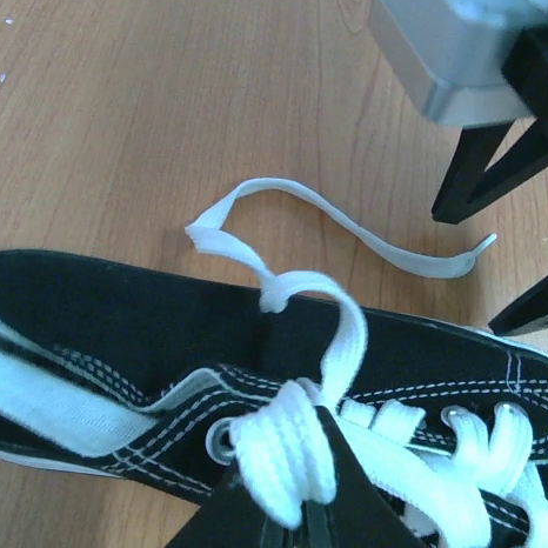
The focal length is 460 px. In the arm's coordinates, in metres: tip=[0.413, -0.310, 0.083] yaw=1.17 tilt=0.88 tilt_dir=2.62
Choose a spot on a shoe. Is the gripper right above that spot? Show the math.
Shoe: at (68, 362)
Spot straight below the gripper: (268, 453)
Error right in the picture ≈ -0.057 m
Error up in the picture ≈ 0.019 m
Picture right, in the arm's axes = (cos(yaw), sin(yaw)) = (cos(1.17), sin(1.17)) = (0.390, 0.921)
Picture up, in the arm's axes = (-sin(yaw), cos(yaw)) = (-0.921, 0.390)
Move = error right × picture right + error up × picture up = -0.057 × (0.390, 0.921) + 0.019 × (-0.921, 0.390) = (-0.040, -0.045) m
Goal = tip + move = (0.413, -0.310) + (-0.040, -0.045) = (0.373, -0.355) m
Distance to move = √((-0.040)² + (-0.045)²) = 0.060 m
Lined up (within 0.02 m)? 0.060 ≥ 0.02, so no
